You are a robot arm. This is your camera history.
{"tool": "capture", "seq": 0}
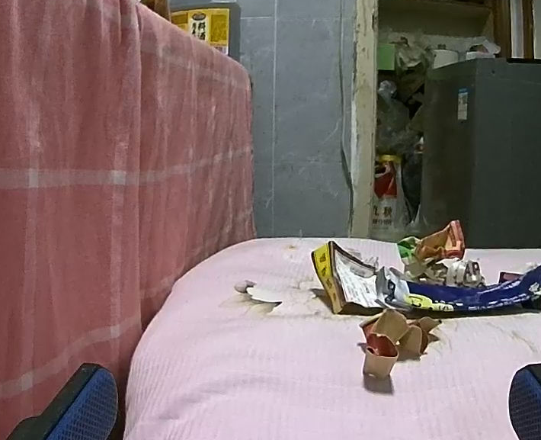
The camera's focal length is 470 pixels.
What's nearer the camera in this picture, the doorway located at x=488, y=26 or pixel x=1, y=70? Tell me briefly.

I'd say pixel x=1, y=70.

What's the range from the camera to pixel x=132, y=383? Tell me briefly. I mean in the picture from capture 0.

Around 10.9 in.

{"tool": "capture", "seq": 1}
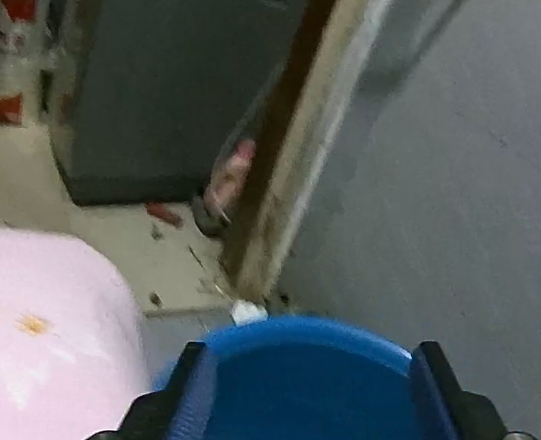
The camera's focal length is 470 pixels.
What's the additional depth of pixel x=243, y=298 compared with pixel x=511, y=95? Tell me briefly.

16.7 in farther.

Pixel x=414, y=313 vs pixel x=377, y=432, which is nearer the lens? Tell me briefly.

Pixel x=377, y=432 is nearer the lens.

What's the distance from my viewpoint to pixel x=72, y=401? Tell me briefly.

It's roughly 6.6 in from the lens.

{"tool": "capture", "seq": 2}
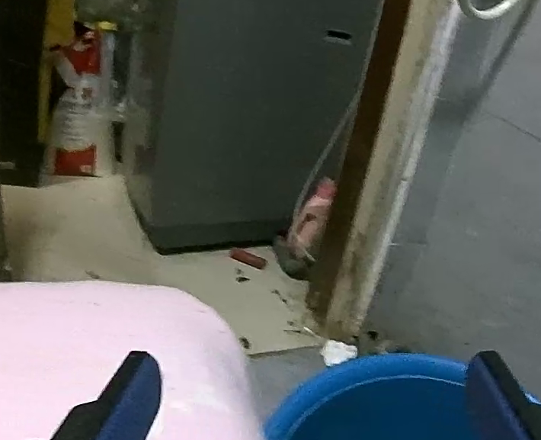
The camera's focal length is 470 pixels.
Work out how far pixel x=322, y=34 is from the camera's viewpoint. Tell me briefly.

I'd estimate 41.0 in.

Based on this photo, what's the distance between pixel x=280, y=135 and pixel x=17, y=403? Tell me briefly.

About 39.5 in.

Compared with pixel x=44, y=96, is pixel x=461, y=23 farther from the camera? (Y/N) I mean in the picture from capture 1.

N

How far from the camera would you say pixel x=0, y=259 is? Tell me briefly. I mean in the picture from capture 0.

It's 7.6 in away.

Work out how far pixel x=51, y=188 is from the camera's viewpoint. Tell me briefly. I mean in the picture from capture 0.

About 9.1 in from the camera.

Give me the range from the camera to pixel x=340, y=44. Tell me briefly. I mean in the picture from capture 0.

Roughly 35.0 in.

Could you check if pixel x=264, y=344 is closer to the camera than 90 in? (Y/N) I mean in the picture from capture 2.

Y

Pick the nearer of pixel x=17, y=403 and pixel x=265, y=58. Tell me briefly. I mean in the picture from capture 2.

I'd say pixel x=17, y=403.

